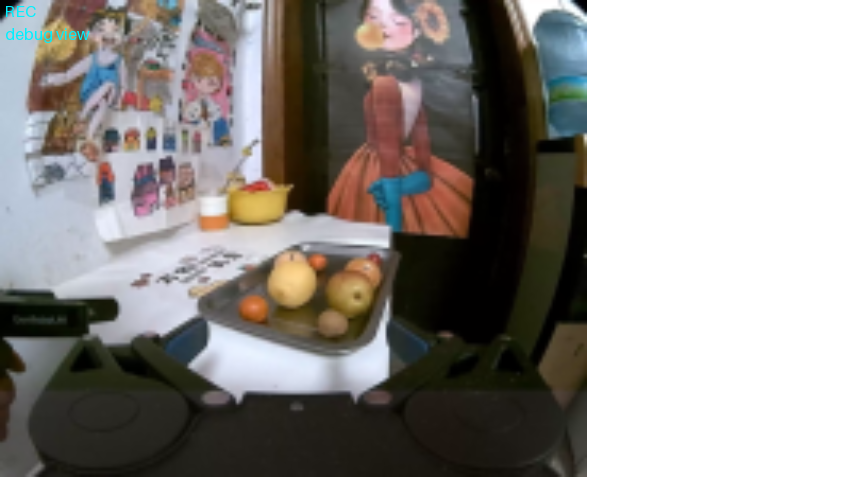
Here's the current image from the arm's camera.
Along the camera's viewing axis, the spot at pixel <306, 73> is 965mm out.
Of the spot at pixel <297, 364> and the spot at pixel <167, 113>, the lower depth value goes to the spot at pixel <297, 364>.
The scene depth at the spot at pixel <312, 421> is 48mm.
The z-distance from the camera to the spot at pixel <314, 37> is 901mm.
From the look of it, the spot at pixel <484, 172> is 891mm from the camera.
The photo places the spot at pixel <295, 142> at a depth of 983mm.
